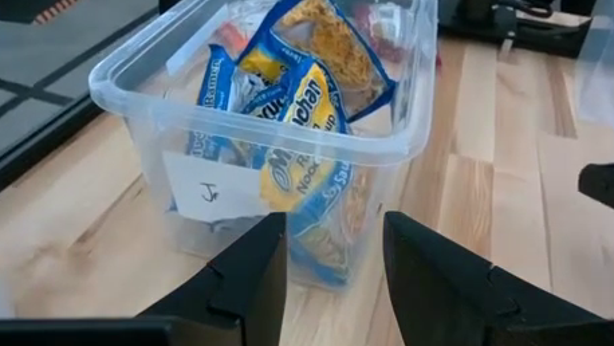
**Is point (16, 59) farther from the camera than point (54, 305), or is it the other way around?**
point (16, 59)

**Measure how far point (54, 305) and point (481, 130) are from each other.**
17.8 inches

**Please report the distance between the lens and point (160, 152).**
10.5 inches

